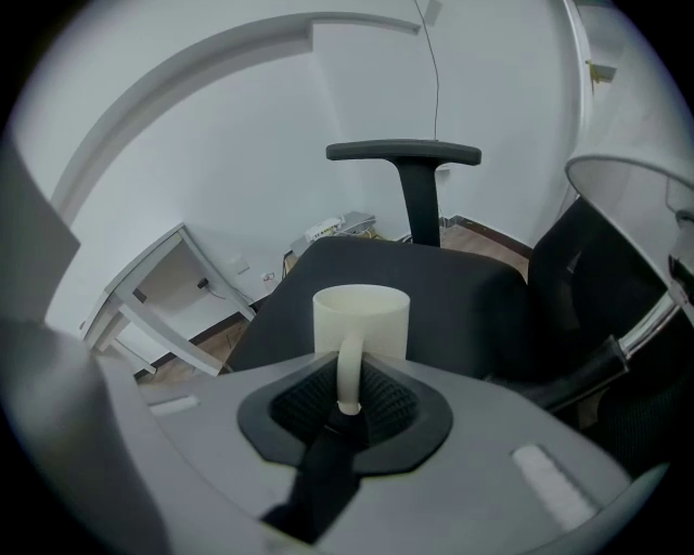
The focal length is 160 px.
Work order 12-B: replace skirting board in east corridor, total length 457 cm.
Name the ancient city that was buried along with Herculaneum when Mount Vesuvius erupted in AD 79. Pompeii
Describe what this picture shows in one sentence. A wide-angle view shows a gripper at a cream mug, with a black office chair behind it in a white-walled room.
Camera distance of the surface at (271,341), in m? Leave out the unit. 0.189
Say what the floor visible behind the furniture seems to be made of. Wood or wood-look planks
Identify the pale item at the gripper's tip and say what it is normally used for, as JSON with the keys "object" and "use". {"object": "mug", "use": "holding drinks"}
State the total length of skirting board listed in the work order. The total length listed is 457 cm.
